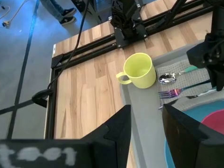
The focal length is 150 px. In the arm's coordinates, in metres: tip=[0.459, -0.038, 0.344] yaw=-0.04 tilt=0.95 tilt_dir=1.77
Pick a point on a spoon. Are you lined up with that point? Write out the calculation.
Spoon: at (169, 79)
Where the gripper would land if it went straight down: (181, 160)
Error right in the image ~ 0.002 m
Error up in the image ~ 0.232 m
Image right, in the arm's axes = (cos(yaw), sin(yaw)) = (cos(-0.04), sin(-0.04)) = (0.999, -0.040)
Image up, in the arm's axes = (-sin(yaw), cos(yaw)) = (0.040, 0.999)
Move = error right * image right + error up * image up = 0.002 * (0.999, -0.040) + 0.232 * (0.040, 0.999) = (0.011, 0.232) m
Target = tip + move = (0.459, -0.038) + (0.011, 0.232) = (0.470, 0.194) m
Distance to move = sqrt(0.011**2 + 0.232**2) = 0.232 m
Lined up (within 0.02 m)? 0.232 >= 0.02, so no
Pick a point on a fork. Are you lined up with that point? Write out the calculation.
Fork: at (173, 93)
Where the gripper would land if it went straight down: (181, 160)
Error right in the image ~ 0.009 m, ignoring height (the point only appears left of the landing spot because of the viewpoint)
Error up in the image ~ 0.182 m
Image right, in the arm's axes = (cos(yaw), sin(yaw)) = (cos(-0.04), sin(-0.04)) = (0.999, -0.040)
Image up, in the arm's axes = (-sin(yaw), cos(yaw)) = (0.040, 0.999)
Move = error right * image right + error up * image up = 0.009 * (0.999, -0.040) + 0.182 * (0.040, 0.999) = (0.016, 0.181) m
Target = tip + move = (0.459, -0.038) + (0.016, 0.181) = (0.475, 0.143) m
Distance to move = sqrt(0.016**2 + 0.181**2) = 0.182 m
Lined up (within 0.02 m)? 0.182 >= 0.02, so no
